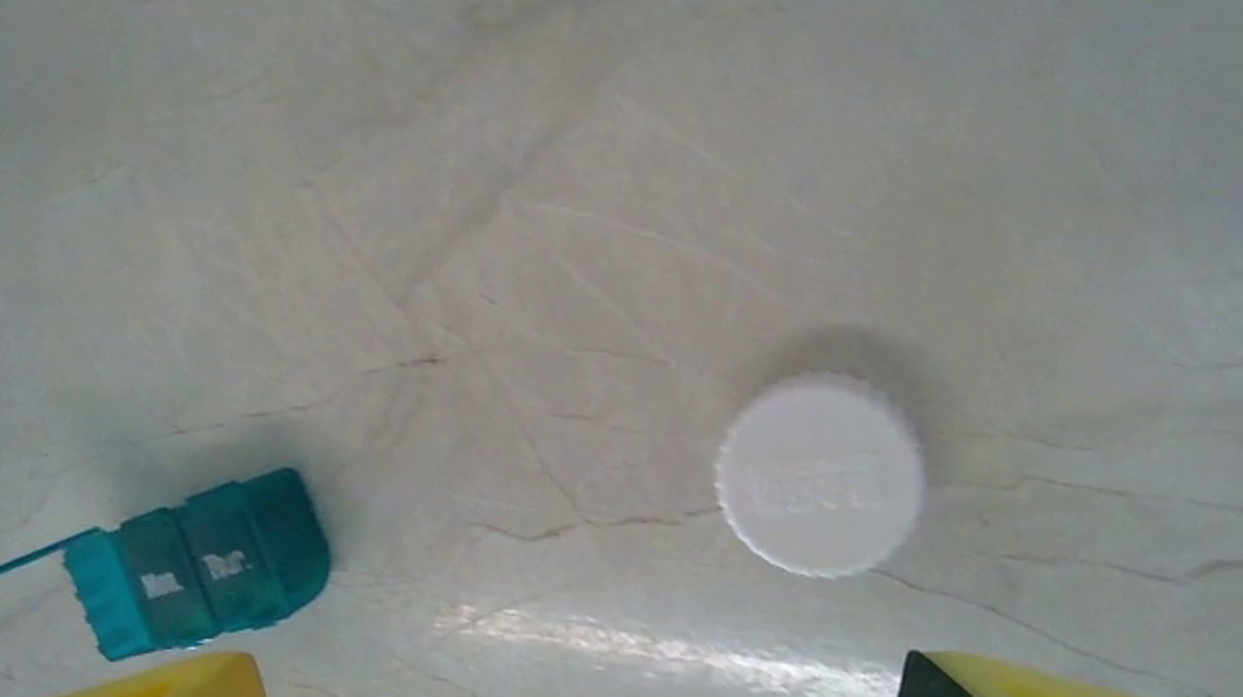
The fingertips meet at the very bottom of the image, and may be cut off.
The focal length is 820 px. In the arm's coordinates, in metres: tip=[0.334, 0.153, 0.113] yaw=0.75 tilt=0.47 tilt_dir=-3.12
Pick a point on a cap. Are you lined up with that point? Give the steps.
Cap: pixel (822, 476)
Spot straight below the gripper: (727, 491)
Gap right in the picture ≈ 0.019 m
Gap up in the picture ≈ 0.006 m
Picture right, in the arm's axes = (cos(yaw), sin(yaw)) = (cos(0.75), sin(0.75)) = (0.732, 0.682)
Picture up, in the arm's axes = (-sin(yaw), cos(yaw)) = (-0.682, 0.732)
Move = gap right · picture right + gap up · picture up = 0.019 · (0.732, 0.682) + 0.006 · (-0.682, 0.732) = (0.010, 0.017) m
Goal = tip + move = (0.334, 0.153) + (0.010, 0.017) = (0.344, 0.170) m
Length of the move = √(0.010² + 0.017²) = 0.01972 m
Lined up (within 0.02 m)? 0.01972 < 0.02, so yes
